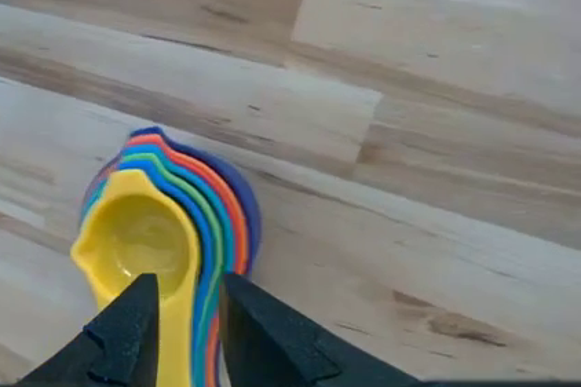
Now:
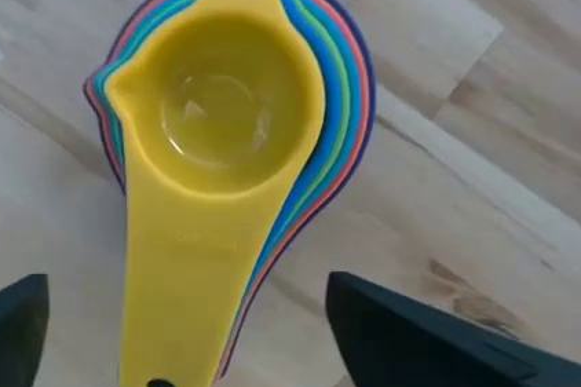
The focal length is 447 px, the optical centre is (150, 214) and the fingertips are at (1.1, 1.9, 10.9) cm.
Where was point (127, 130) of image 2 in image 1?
[90, 278]
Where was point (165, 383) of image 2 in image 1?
out of view
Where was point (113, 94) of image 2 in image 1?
[77, 258]
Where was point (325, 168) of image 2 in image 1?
[216, 271]
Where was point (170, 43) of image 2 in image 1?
[101, 217]
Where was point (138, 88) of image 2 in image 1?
[96, 246]
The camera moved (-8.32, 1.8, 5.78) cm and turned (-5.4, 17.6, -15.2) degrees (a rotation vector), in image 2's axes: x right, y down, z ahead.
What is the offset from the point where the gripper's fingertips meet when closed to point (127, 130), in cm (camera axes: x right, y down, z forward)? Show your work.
In image 1: (90, 278)
Lens distortion: small
With the camera's turn undone = (90, 278) rotated by (5.4, -17.6, 15.2) degrees = (-69, 201)
Shift in x = -69 − 127 = -196 px
Pixels from centre = -69 − 150 = -219 px
Depth = (focal length × move right − pixels from centre × move ahead) ÷ shift = (447 × (-8.32) − (-219) × 5.78) ÷ (-196) = (-3719.04 − (-1265.82)) ÷ (-196) = -2453.22 ÷ (-196) = 12.5 cm
Right of the camera = (x − centre x) × depth ÷ focal length = (127 − 150) × 12.5 ÷ 447 = -0.6 cm
Down from the camera = (y − centre y) × depth ÷ focal length = (130 − 214) × 12.5 ÷ 447 = -2.3 cm
From the fingertips = (right, down, depth) − fingertips = (-0.6, -2.3, 12.5) − (1.1, 1.9, 10.9) = (-1.7, -4.2, 1.6) cm
Between the fingers? no
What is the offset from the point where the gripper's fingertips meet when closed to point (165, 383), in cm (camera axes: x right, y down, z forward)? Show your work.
In image 1: out of view, so can't triangulate
Depth ≈ 14.9 cm
Right of the camera = (x − centre x) × depth ÷ focal length = (165 − 150) × 14.9 ÷ 447 = 0.5 cm
Down from the camera = (y − centre y) × depth ÷ focal length = (383 − 214) × 14.9 ÷ 447 = 5.6 cm
From the fingertips = (right, down, depth) − fingertips = (0.5, 5.6, 14.9) − (1.1, 1.9, 10.9) = (-0.6, 3.7, 4.0) cm
Between the fingers? no
